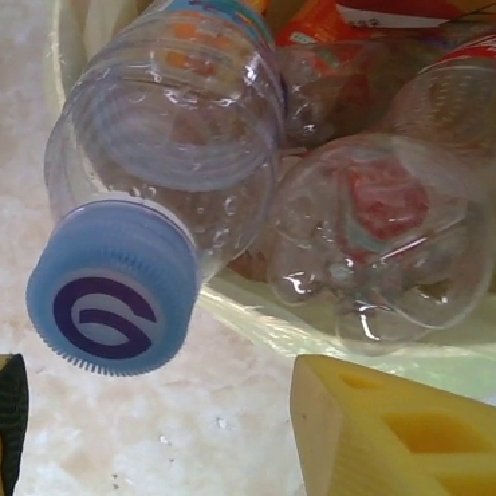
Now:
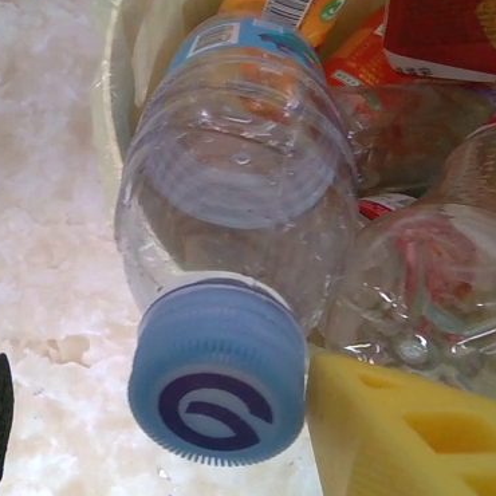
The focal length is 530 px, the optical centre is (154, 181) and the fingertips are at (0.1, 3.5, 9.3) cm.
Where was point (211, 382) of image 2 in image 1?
[96, 287]
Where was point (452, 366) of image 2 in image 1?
[374, 283]
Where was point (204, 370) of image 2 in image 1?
[88, 274]
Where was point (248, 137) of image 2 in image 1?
[169, 86]
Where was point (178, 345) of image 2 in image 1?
[67, 252]
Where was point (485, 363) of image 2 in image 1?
[403, 276]
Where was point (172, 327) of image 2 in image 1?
[64, 238]
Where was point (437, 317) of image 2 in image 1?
[358, 236]
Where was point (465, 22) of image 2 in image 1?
out of view
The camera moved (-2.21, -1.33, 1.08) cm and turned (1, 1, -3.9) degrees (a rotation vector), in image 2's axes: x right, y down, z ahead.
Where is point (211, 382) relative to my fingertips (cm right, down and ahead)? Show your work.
Same point in image 1: (96, 287)
Lens distortion: small
With the camera's turn undone = (96, 287) rotated by (-1, -1, 3.9) degrees = (79, 292)
Disparity in x = 79 - 211 = -132 px
Pixels from centre = 79 - 154 = -75 px
Depth = (focal length * move right - pixels from centre * move ahead) / disparity = (530 * (-2.21) - (-75) * 1.08) / (-132) = (-1171.3 - (-81)) / (-132) = -1090.3 / (-132) = 8.3 cm
Right of the camera = (x - centre x) * depth / focal length = (211 - 154) * 8.3 / 530 = 0.9 cm
Down from the camera = (y - centre y) * depth / focal length = (382 - 181) * 8.3 / 530 = 3.1 cm
Offset = (right, down, depth) - fingertips = (0.9, 3.1, 8.3) - (0.1, 3.5, 9.3) = (0.8, -0.4, -1.0) cm
Between the fingers? yes
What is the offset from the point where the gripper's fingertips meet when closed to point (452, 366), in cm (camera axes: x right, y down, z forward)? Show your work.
Same point in image 1: (374, 283)
Lens distortion: small
With the camera's turn undone = (374, 283) rotated by (-1, -1, 3.9) degrees = (356, 306)
Disparity in x = 356 - 452 = -96 px
Pixels from centre = 356 - 154 = 202 px
Depth = (focal length * move right - pixels from centre * move ahead) / disparity = (530 * (-2.21) - 202 * 1.08) / (-96) = (-1171.3 - 218.16) / (-96) = -1389.46 / (-96) = 14.5 cm
Right of the camera ~ 8.3 cm
Down from the camera ~ 5.1 cm
Offset = (right, down, depth) - fingertips = (8.3, 5.1, 14.5) - (0.1, 3.5, 9.3) = (8.2, 1.6, 5.2) cm
Between the fingers? no
